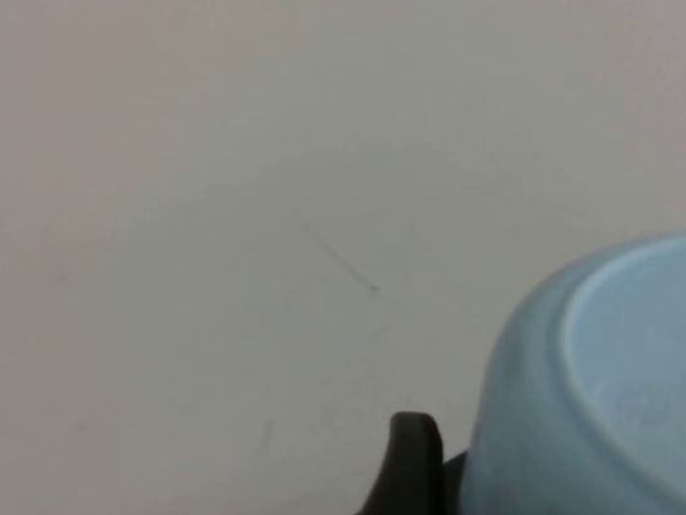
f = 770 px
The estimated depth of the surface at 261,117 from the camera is 20.7 in.
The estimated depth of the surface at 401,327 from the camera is 26.4 in.
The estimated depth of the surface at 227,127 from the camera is 20.3 in.
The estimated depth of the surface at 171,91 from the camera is 19.2 in.
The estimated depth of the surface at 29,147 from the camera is 17.8 in.
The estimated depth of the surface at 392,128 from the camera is 23.0 in.
